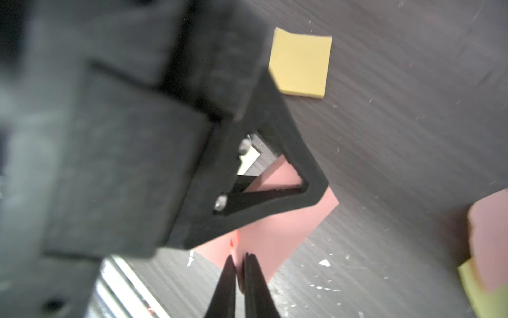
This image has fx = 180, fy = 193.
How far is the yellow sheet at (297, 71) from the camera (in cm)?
22.4
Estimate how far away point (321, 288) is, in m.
0.215
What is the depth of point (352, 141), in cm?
22.2
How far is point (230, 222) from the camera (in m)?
0.071
